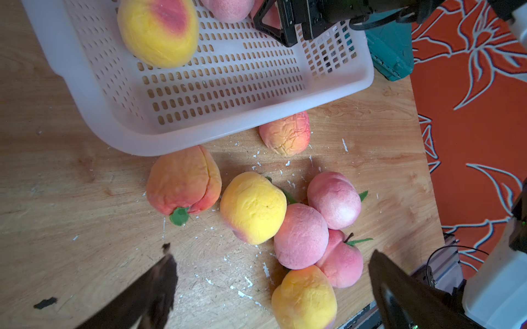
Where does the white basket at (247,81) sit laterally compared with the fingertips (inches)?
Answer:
1.1 inches to the left
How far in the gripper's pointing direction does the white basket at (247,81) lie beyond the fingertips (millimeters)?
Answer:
Approx. 245 millimeters
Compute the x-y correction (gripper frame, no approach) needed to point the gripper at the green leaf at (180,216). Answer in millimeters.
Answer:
88 millimeters to the left, 46 millimeters down
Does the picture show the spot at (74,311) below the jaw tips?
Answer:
Yes
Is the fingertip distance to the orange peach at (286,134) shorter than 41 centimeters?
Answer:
Yes
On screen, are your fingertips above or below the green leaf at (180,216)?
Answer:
Below
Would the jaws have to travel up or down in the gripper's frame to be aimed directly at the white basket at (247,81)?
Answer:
Up
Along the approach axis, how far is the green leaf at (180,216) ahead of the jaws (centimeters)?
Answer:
Approx. 8.2 centimeters
